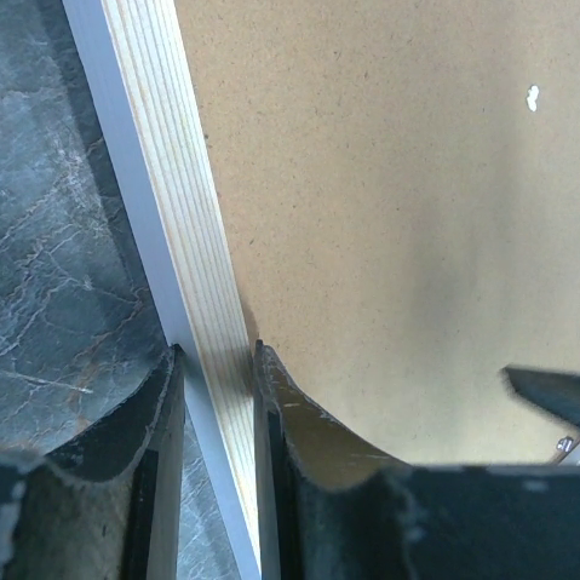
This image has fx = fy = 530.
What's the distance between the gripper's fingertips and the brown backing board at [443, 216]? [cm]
Something like 10.5 centimeters.
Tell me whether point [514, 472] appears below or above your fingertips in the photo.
In the photo, point [514, 472] is below the fingertips.
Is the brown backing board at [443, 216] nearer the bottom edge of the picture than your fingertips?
No.
